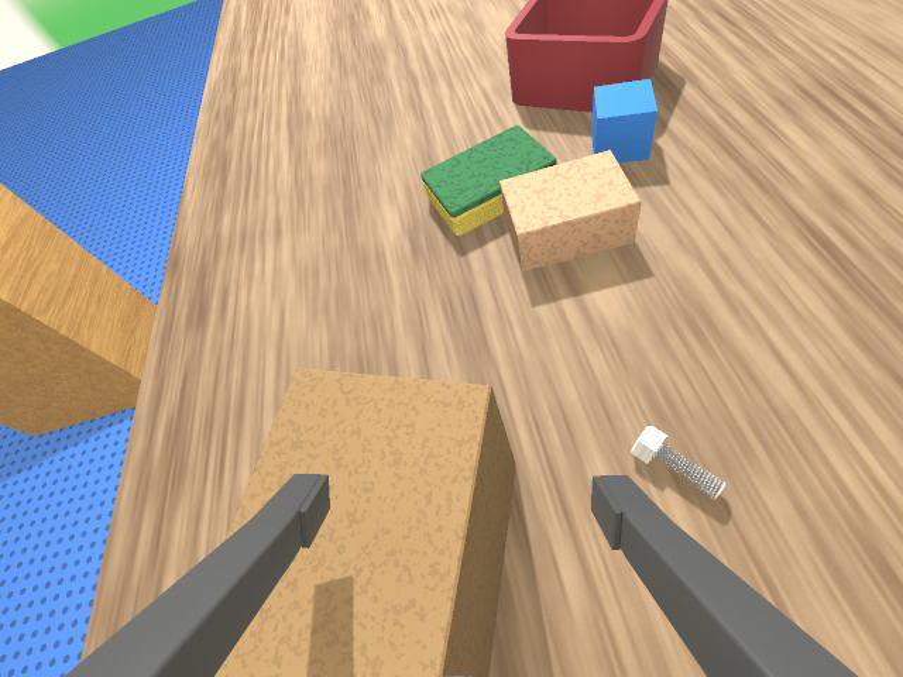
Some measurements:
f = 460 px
Q: how far is the bolt off the gripper centerline, left or right?
A: 95 mm to the right.
Q: Lateral offset, tool tip to the sponge @ (479, 175)?
A: 14 mm to the right.
Q: End effector frame, image vertical: up or down toward the bin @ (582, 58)?
A: Up.
Q: For the fingertips to meet the surface at (495, 416), what sideways, vertical and forward/back shift is required?
A: 14 mm to the right, 7 mm up and 43 mm forward.
Q: alignment move for the box @ (384, 531)?
A: 23 mm to the left and 17 mm down.
